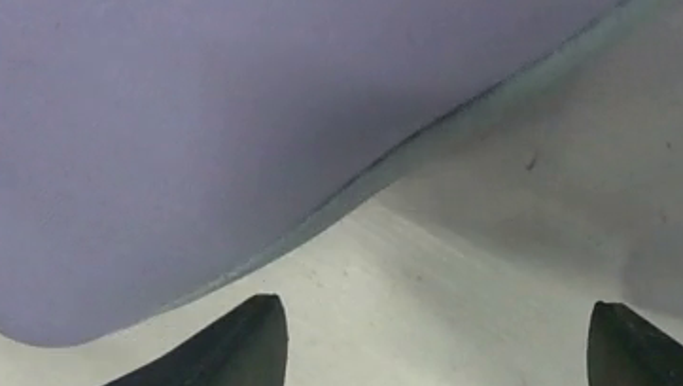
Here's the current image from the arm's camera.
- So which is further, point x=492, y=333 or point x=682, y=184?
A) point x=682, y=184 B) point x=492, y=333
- B
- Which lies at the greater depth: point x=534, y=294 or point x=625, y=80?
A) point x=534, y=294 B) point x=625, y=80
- A
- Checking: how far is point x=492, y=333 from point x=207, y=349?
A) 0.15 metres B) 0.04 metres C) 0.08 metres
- C
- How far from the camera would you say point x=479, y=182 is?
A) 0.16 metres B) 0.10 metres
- A
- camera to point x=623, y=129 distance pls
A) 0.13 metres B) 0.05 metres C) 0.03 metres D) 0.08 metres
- A
